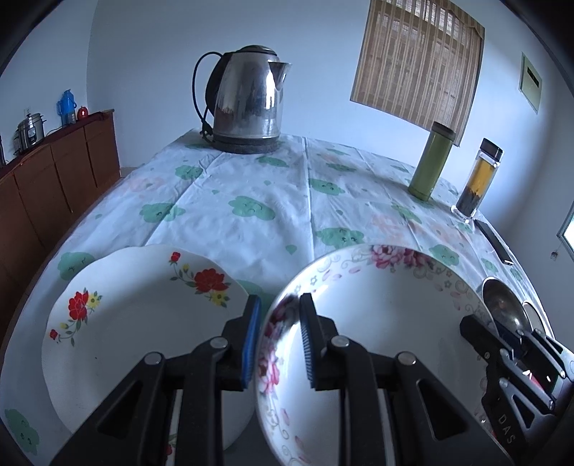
What's the camera's distance to the spot at (202, 337)? Round it. Answer: 14 centimetres
Okay, the spot at (234, 74) versus the spot at (141, 349): which one's closer to the camera? Answer: the spot at (141, 349)
depth of the spot at (308, 316)
Round it. Answer: 10 centimetres
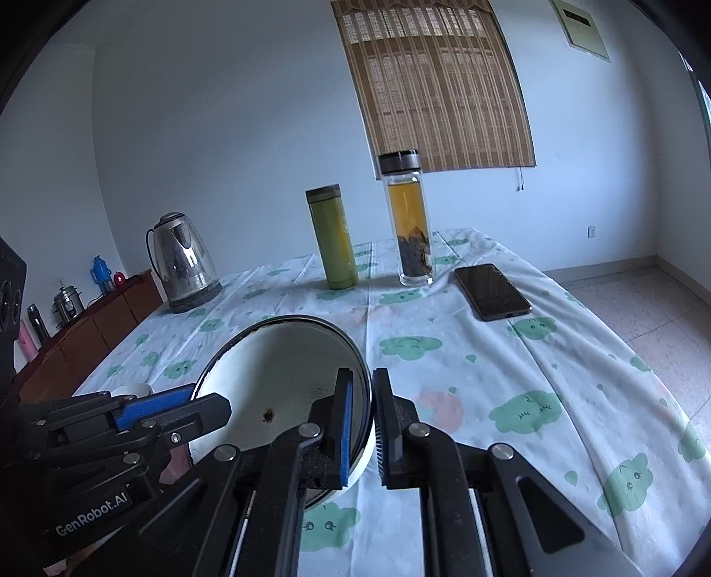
What's the camera's distance to the spot at (237, 116)? Round it. Answer: 141 centimetres
Okay, the spot at (476, 427) versus the spot at (469, 222): which one's closer to the camera? Answer: the spot at (476, 427)
depth of the spot at (361, 192)
Round it. Answer: 167 centimetres
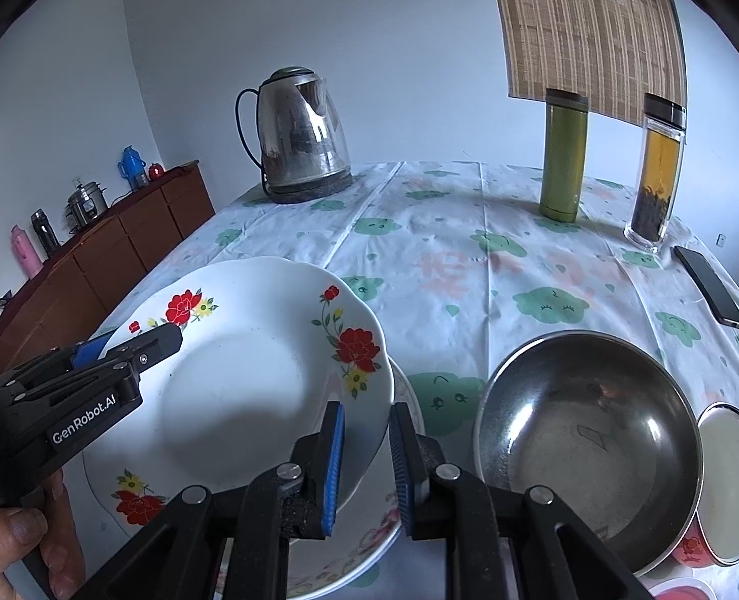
What's the camera's distance to the spot at (225, 413)? Round it. Answer: 15 centimetres
Okay, the spot at (353, 95) versus the spot at (430, 381): which one's closer to the camera? Answer: the spot at (430, 381)
depth of the spot at (376, 375)
Round it. Answer: 13 centimetres
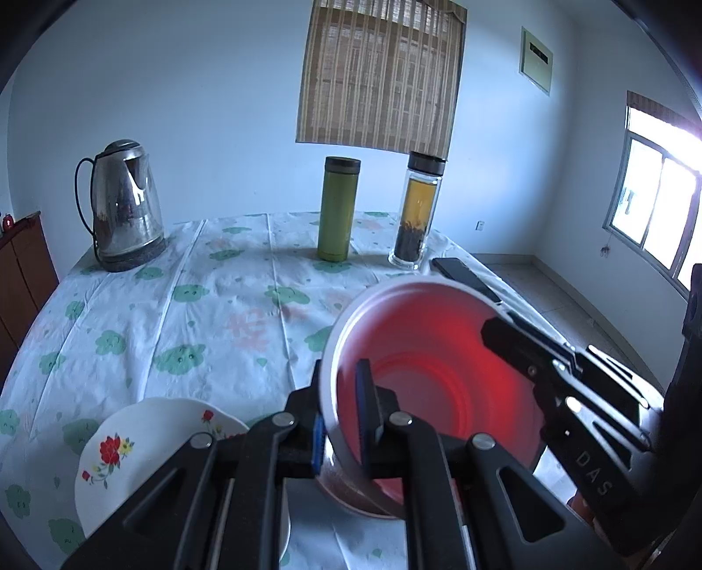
What's the camera's distance to the spot at (261, 192)? Round it. Answer: 160 centimetres
Okay, the spot at (502, 199) versus the spot at (532, 267): which one's closer to the camera? Answer: the spot at (502, 199)
depth of the spot at (522, 283)
Round it. Answer: 232 centimetres
